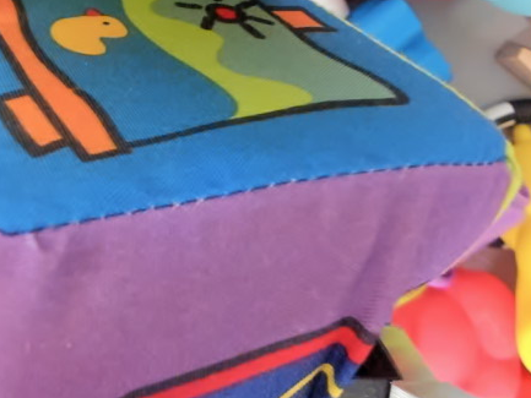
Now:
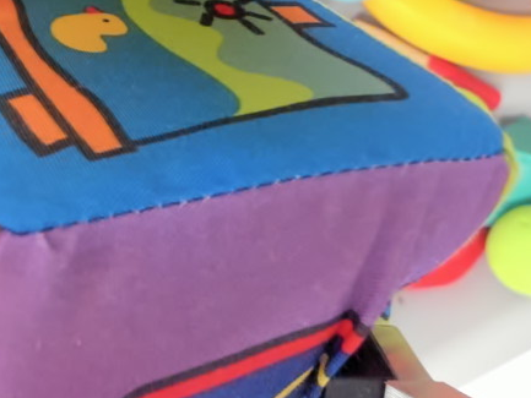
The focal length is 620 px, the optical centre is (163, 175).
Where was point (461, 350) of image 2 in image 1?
out of view
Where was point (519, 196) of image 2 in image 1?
out of view
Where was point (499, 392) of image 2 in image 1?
out of view
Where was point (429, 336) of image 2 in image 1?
out of view
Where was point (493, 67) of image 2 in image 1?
out of view
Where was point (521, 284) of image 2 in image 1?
out of view
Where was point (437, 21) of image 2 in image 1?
out of view
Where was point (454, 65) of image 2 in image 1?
out of view
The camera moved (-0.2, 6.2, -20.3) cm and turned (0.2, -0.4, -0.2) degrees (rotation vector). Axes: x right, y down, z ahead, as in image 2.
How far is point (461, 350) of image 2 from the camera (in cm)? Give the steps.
In image 1: out of view, so can't triangulate
Estimated depth ≈ 45.6 cm
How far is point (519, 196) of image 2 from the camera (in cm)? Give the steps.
In image 1: out of view, so can't triangulate
Estimated depth ≈ 43.1 cm
